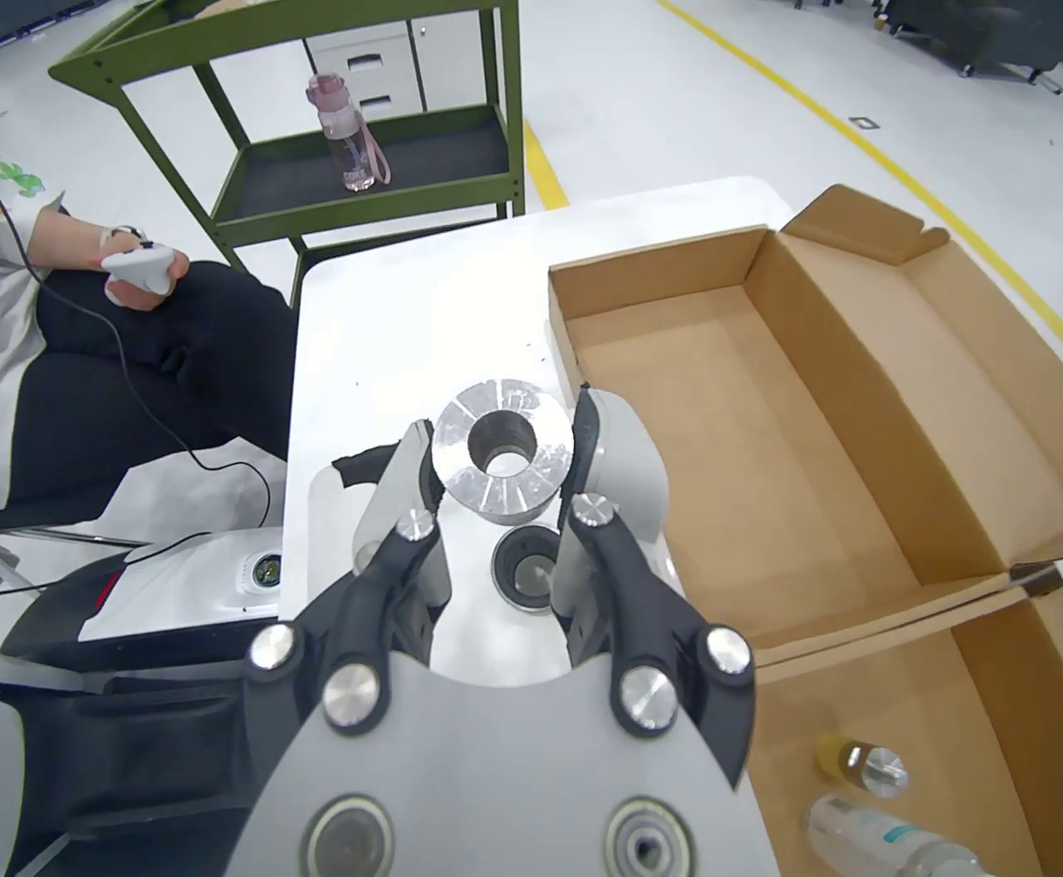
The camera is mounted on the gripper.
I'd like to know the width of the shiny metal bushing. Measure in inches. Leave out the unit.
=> 1.5
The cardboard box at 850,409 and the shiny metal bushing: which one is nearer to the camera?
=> shiny metal bushing
